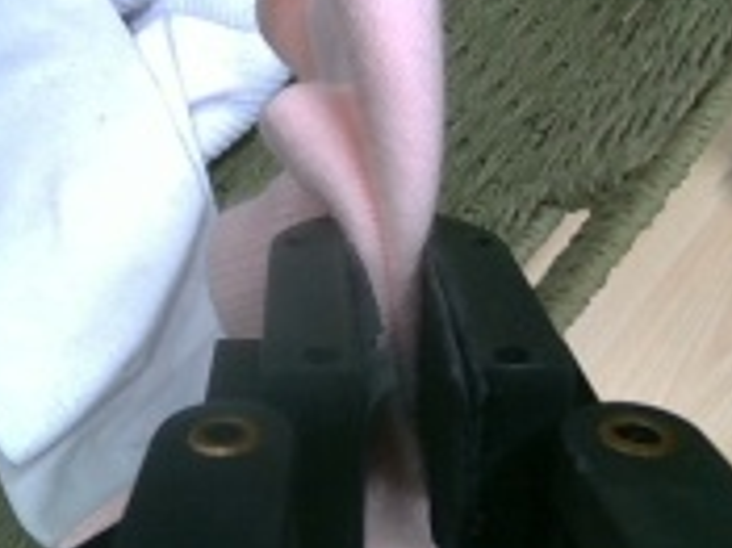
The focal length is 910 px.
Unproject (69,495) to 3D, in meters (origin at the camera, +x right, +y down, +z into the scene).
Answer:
(-0.079, 0.059, 0.237)

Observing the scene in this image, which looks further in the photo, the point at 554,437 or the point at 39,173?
the point at 39,173

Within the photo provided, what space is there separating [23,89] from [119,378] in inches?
3.24

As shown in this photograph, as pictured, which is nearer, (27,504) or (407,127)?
(407,127)

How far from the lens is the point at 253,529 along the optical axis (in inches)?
2.42

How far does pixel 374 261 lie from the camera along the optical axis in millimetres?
97

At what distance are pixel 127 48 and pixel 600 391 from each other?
0.670ft

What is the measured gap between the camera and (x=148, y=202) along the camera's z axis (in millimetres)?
241

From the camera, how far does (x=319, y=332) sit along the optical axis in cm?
8.4

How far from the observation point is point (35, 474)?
227mm

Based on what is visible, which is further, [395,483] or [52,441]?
[52,441]

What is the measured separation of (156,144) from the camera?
0.24m

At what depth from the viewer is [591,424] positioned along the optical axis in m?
0.08

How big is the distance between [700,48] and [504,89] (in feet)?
0.28

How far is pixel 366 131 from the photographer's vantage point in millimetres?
94

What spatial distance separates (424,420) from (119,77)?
18.0 centimetres

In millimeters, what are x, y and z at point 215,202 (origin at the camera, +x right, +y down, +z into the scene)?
(-48, -23, 282)

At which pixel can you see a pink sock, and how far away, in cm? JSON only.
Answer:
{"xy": [370, 48], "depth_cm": 9.1}
